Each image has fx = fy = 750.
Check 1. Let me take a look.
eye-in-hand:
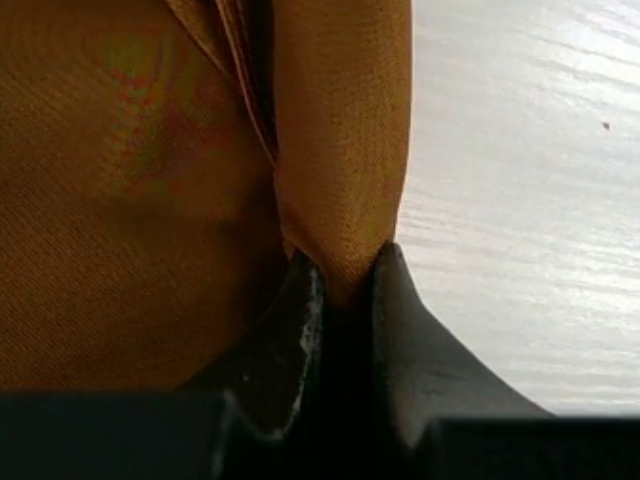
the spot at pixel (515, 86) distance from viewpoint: 18.9 cm.
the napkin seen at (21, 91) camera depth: 13.5 cm.
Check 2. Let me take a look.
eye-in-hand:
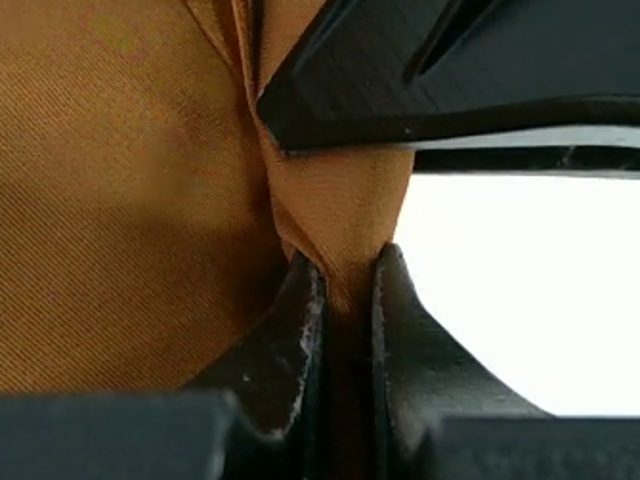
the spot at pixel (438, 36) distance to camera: 11.0 cm.
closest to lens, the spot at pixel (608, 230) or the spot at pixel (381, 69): The spot at pixel (381, 69).
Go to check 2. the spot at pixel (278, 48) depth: 14.1 cm.
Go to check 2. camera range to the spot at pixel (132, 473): 3.4 cm.
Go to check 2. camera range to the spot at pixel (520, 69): 10.2 cm.
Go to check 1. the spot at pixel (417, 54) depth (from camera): 17.8 cm.
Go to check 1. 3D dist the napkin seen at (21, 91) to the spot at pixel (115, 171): 2.2 cm.
